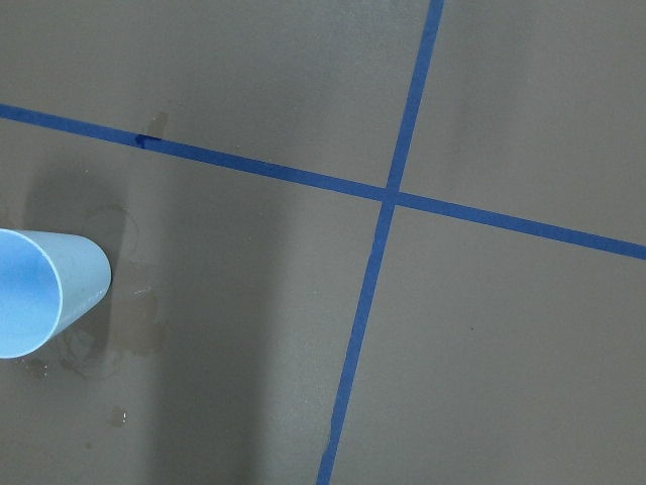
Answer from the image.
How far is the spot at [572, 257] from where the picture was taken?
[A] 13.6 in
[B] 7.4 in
[A] 13.6 in

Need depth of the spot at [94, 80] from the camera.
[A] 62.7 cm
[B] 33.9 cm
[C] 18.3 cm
[B] 33.9 cm

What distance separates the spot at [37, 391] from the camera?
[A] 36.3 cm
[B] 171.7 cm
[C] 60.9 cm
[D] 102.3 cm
[A] 36.3 cm

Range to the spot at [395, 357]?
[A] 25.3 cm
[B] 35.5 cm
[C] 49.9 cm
[B] 35.5 cm

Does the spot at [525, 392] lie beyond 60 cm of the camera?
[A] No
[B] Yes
[A] No

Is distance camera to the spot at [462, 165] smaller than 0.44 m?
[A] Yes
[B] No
[A] Yes

